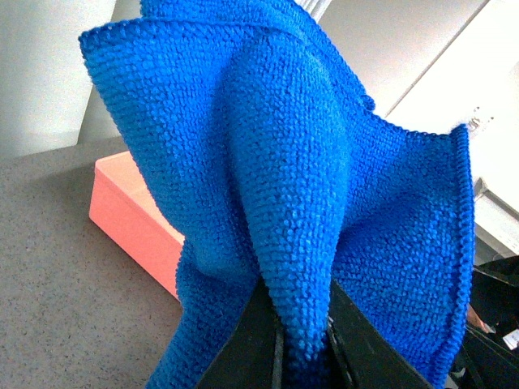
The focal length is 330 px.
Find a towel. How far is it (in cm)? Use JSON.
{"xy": [283, 178], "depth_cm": 7.6}
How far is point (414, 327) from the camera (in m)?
0.094
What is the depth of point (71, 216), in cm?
44.9
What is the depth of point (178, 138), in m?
0.085
